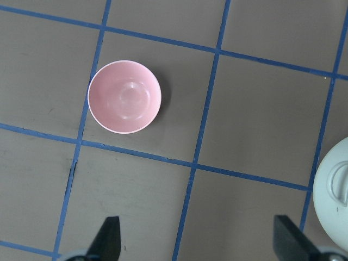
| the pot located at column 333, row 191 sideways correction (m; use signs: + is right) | 0.290 |
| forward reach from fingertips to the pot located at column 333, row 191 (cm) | 31.3 |
